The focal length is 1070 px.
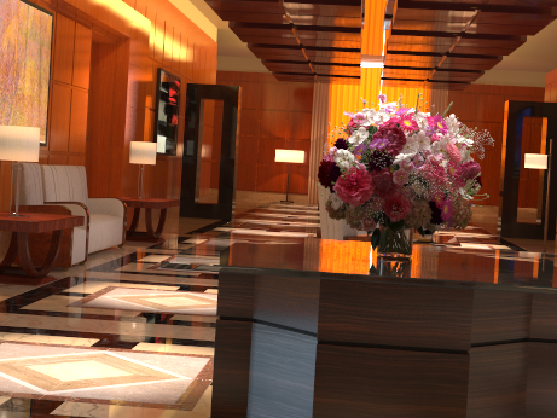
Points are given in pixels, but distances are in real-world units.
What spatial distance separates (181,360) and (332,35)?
41.3 feet

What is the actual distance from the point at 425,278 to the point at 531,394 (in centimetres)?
83

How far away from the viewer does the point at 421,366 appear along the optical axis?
3.64 metres

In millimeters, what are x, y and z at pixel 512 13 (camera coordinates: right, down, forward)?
(3134, -2610, 14256)

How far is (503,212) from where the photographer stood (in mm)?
19483

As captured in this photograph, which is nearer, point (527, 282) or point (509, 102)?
point (527, 282)

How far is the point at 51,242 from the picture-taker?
9197 millimetres

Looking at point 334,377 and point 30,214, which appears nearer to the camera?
point 334,377

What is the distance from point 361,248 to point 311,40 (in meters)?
14.3

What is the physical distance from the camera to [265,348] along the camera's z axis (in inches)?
158

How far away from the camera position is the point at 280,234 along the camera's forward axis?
16.6 meters

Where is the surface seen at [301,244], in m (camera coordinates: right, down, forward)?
(0.10, 0.15, 4.66)

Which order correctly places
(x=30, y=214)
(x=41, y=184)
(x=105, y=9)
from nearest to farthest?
(x=30, y=214) → (x=41, y=184) → (x=105, y=9)

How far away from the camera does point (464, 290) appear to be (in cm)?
362

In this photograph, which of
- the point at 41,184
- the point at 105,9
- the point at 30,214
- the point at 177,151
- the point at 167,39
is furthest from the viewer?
the point at 177,151

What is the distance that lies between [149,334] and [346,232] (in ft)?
7.04

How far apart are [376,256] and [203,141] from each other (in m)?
19.5

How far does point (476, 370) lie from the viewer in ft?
12.5

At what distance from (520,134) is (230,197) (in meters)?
5.42

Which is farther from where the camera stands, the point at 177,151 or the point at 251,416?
the point at 177,151

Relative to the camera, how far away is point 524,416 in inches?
158

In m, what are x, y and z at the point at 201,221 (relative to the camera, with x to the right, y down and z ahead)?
(-1.36, 0.22, 18.84)

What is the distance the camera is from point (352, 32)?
1727 centimetres
